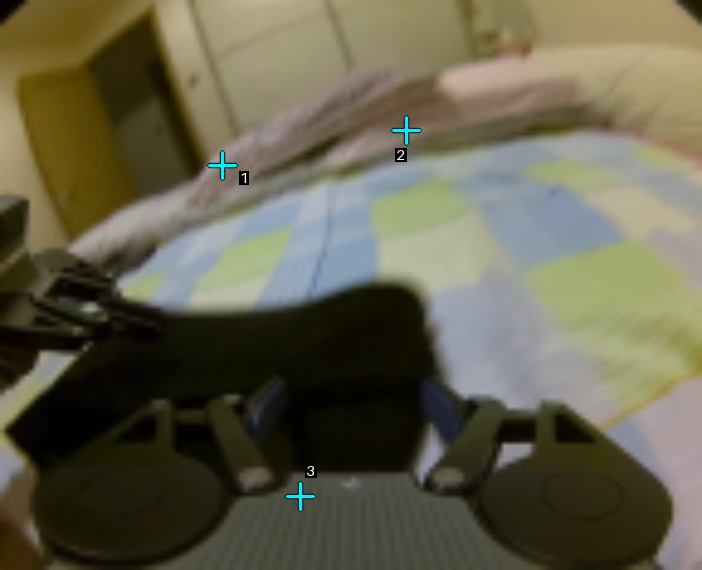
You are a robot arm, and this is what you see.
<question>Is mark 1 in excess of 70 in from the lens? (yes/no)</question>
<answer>no</answer>
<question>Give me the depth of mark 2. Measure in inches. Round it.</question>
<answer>26 in</answer>
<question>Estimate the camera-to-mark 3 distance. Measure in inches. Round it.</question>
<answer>2 in</answer>
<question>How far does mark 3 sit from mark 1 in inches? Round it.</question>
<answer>33 in</answer>
